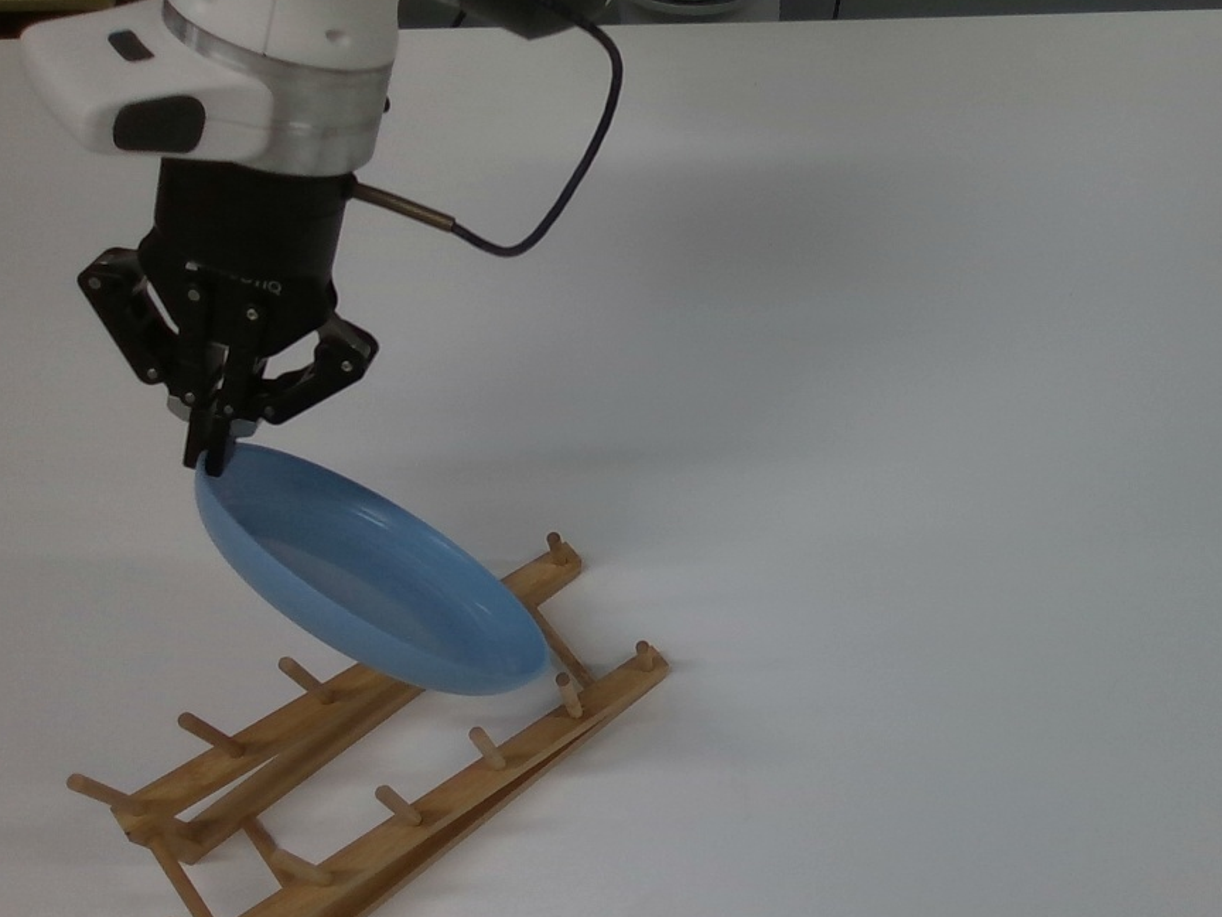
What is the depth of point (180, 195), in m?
0.511
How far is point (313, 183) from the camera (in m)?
0.527
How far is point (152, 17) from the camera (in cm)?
47.8
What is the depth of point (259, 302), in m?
0.561
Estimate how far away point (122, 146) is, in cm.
45.9
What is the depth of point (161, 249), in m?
0.548
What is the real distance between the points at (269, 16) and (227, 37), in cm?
1.9
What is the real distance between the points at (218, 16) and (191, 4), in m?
0.012
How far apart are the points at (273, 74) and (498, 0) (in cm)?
12.3
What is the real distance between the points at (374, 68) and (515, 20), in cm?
9.7
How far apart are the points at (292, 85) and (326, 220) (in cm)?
7.0
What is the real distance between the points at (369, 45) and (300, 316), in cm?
13.4
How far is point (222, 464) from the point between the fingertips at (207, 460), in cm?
1.3
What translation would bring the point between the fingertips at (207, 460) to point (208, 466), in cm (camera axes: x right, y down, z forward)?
0.6, 0.3, -1.2
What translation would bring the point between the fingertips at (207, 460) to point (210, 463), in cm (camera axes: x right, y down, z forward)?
0.7, 0.2, -1.2
